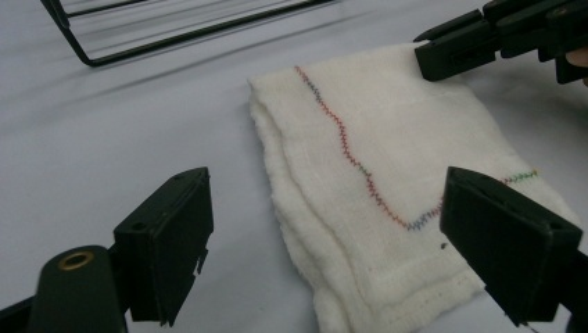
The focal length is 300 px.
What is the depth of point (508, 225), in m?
0.068
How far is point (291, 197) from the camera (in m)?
0.136
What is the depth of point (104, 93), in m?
0.170
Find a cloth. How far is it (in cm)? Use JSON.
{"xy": [366, 128], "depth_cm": 15.6}
